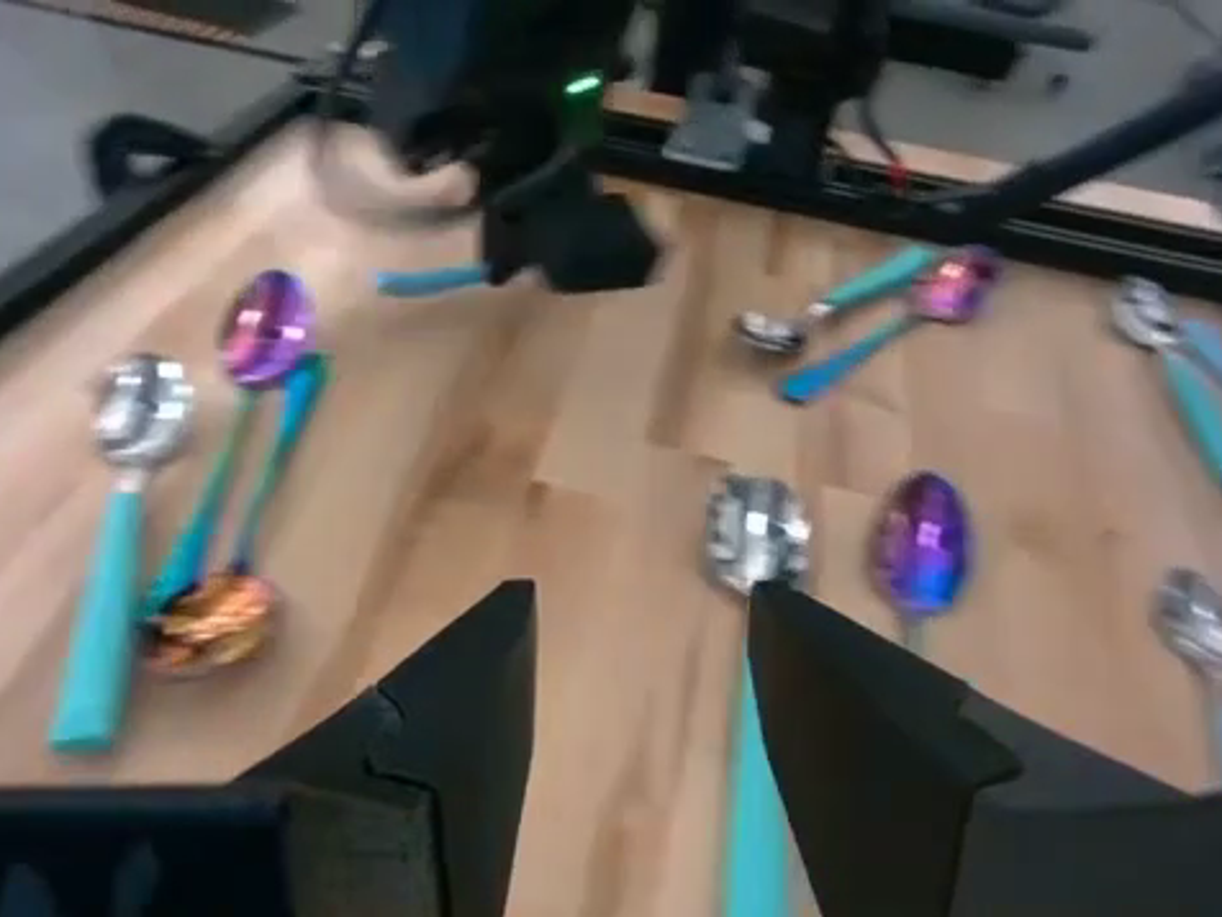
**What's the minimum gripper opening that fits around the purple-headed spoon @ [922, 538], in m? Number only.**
0.041

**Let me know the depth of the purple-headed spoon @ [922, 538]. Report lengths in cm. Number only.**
35.4

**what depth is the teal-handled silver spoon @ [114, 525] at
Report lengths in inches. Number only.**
12.7

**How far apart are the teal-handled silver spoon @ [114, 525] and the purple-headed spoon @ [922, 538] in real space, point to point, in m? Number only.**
0.330

